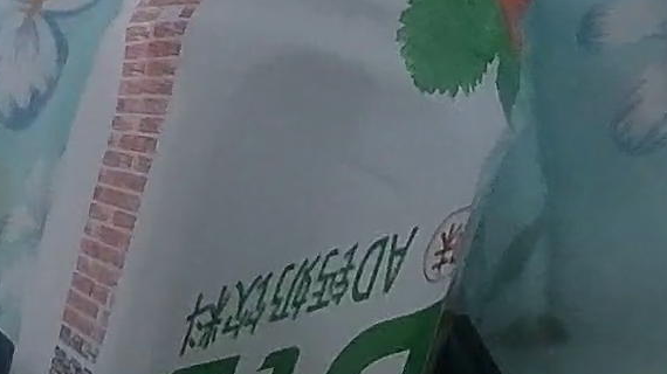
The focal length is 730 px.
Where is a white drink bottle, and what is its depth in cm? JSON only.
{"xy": [269, 234], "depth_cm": 8.3}
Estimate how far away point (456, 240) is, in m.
0.090
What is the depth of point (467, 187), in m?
0.089
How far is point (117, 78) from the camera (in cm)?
9.4
